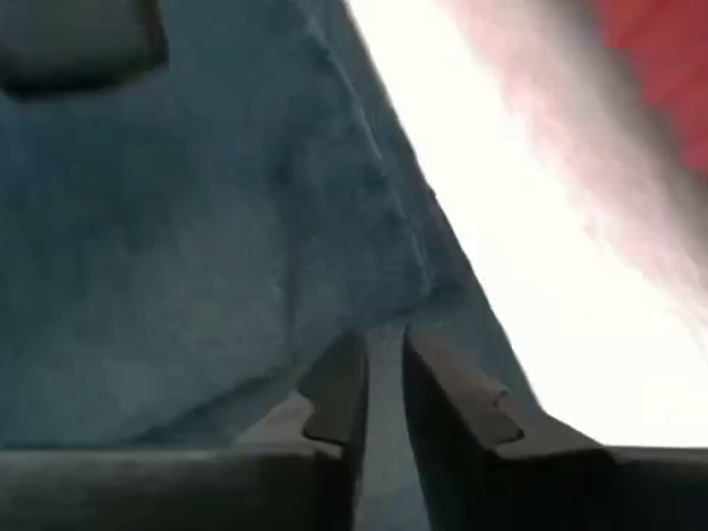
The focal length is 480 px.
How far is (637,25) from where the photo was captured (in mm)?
217

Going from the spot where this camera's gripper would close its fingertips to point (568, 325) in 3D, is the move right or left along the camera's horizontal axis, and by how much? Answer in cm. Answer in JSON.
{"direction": "right", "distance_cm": 9.0}

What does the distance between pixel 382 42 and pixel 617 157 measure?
0.13 m

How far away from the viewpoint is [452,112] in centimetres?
23.4

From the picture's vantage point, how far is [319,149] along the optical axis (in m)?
0.20

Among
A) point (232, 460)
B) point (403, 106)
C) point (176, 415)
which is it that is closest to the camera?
point (232, 460)

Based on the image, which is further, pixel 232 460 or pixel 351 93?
pixel 351 93

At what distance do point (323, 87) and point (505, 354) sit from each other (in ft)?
0.46

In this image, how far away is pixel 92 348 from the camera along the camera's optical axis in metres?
0.17

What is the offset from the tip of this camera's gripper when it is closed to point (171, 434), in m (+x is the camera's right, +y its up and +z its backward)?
(-0.071, -0.041, -0.056)

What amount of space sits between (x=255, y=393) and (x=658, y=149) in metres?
0.23

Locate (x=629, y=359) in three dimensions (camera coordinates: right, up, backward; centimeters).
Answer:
(12.3, -4.2, -21.8)

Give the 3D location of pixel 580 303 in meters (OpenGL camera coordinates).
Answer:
(0.103, -0.017, -0.221)

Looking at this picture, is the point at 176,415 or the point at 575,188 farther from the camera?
the point at 575,188

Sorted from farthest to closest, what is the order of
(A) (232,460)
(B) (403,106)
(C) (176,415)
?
(B) (403,106) → (C) (176,415) → (A) (232,460)

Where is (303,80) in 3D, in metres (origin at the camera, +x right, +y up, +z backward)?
(-0.022, 0.079, -0.202)

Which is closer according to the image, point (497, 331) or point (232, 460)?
point (232, 460)

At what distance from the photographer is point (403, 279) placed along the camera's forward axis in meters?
0.20

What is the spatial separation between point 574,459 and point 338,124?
7.11 inches

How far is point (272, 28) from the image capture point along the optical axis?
0.20 metres

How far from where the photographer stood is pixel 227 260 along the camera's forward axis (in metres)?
0.19

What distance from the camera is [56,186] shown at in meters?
0.18

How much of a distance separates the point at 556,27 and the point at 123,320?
9.99 inches

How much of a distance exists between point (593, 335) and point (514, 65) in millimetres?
138

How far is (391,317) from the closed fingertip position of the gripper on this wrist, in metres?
0.08

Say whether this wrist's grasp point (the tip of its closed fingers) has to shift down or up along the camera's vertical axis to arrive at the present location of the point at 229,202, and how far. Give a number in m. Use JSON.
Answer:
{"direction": "up", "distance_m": 0.044}

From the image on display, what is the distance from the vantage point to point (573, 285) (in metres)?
0.22
